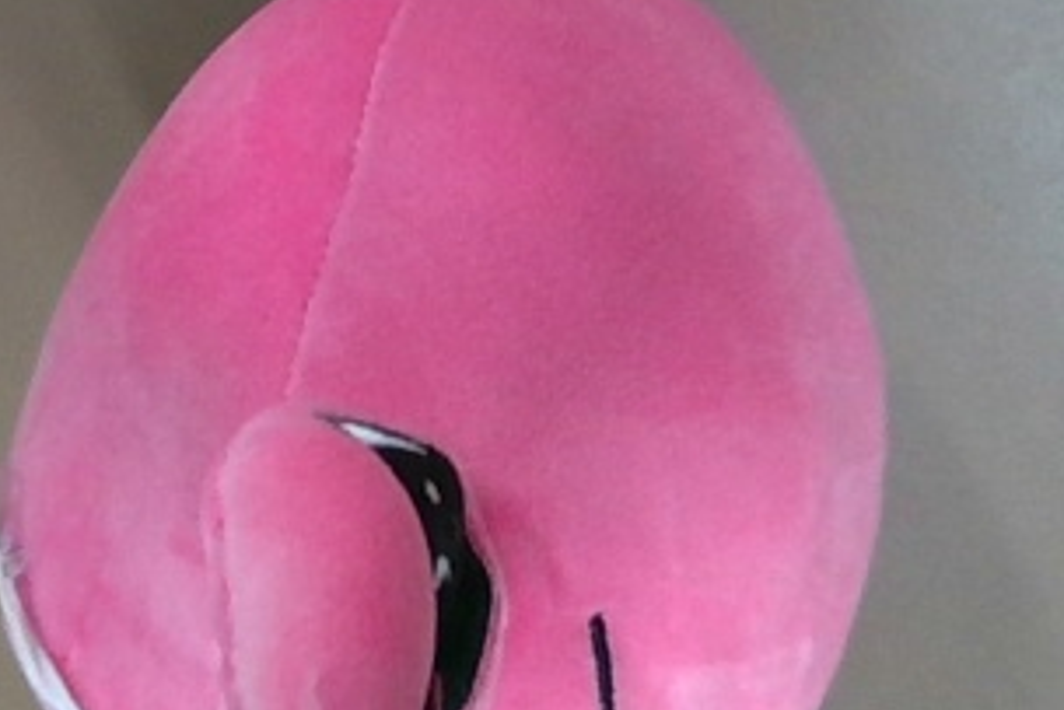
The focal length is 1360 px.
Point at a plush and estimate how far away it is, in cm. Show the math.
Pixel: (477, 204)
Edges: (43, 699), (834, 215)
Span in the image = sqrt((834 - 43)^2 + (699 - 215)^2) = 927 px
Real span ≈ 14.0 cm
Distance from the camera = focal length * real span / span in the image = 1360 * 14.0 / 927 = 20.5 cm
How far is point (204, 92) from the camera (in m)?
0.208
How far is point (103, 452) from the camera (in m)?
0.195
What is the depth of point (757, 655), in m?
0.192
